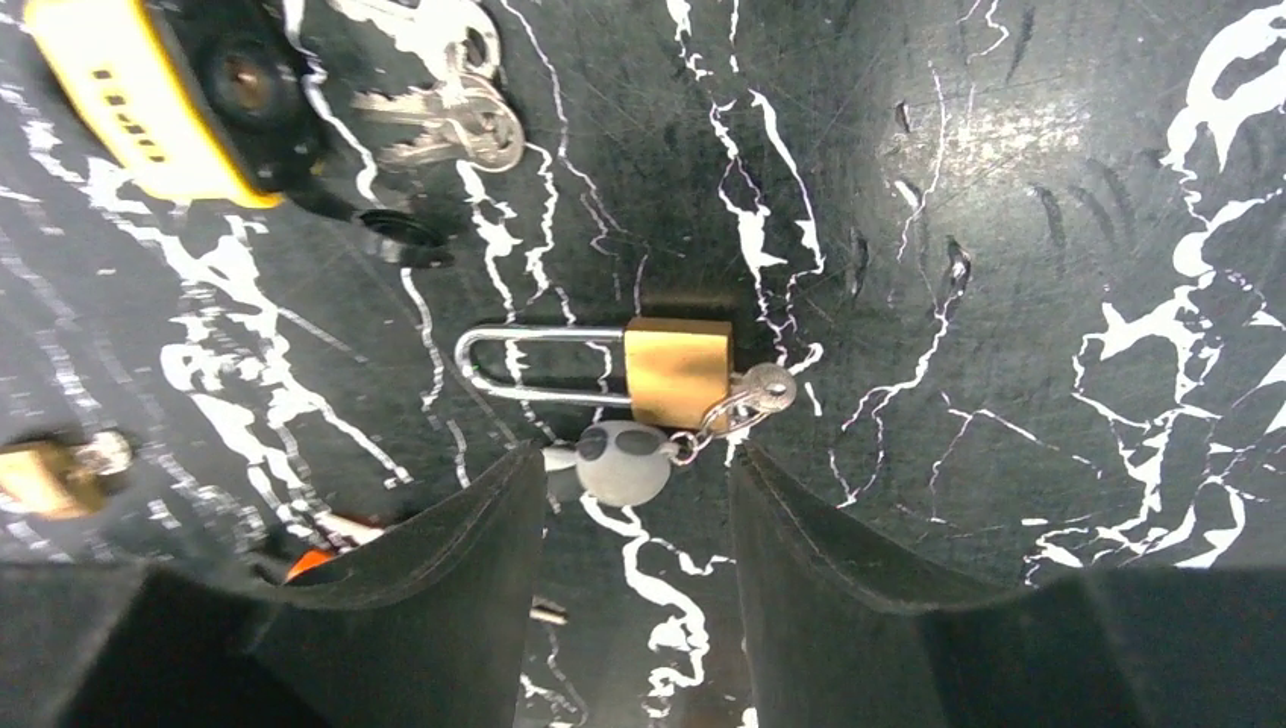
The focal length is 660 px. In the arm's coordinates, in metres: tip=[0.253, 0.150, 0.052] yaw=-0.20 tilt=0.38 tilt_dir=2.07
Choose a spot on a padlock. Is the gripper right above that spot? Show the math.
Padlock: at (677, 348)
Spot straight below the gripper: (660, 391)
Gap right in the picture ≈ 0.003 m
Gap up in the picture ≈ 0.014 m
Picture right, in the arm's axes = (cos(yaw), sin(yaw)) = (cos(-0.20), sin(-0.20)) = (0.980, -0.199)
Picture up, in the arm's axes = (-sin(yaw), cos(yaw)) = (0.199, 0.980)
Move = gap right × picture right + gap up × picture up = 0.003 × (0.980, -0.199) + 0.014 × (0.199, 0.980) = (0.006, 0.013) m
Target = tip + move = (0.253, 0.150) + (0.006, 0.013) = (0.259, 0.163) m
Length of the move = √(0.006² + 0.013²) = 0.014 m
Lined up (within 0.02 m)? 0.014 < 0.02, so yes
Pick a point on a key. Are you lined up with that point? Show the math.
Key: at (431, 29)
Spot straight below the gripper: (660, 391)
Gap right in the picture ≈ -0.055 m
Gap up in the picture ≈ 0.082 m
Picture right, in the arm's axes = (cos(yaw), sin(yaw)) = (cos(-0.20), sin(-0.20)) = (0.980, -0.199)
Picture up, in the arm's axes = (-sin(yaw), cos(yaw)) = (0.199, 0.980)
Move = gap right × picture right + gap up × picture up = -0.055 × (0.980, -0.199) + 0.082 × (0.199, 0.980) = (-0.038, 0.091) m
Target = tip + move = (0.253, 0.150) + (-0.038, 0.091) = (0.215, 0.241) m
Length of the move = √((-0.038)² + 0.091²) = 0.099 m
Lined up (within 0.02 m)? 0.099 ≥ 0.02, so no
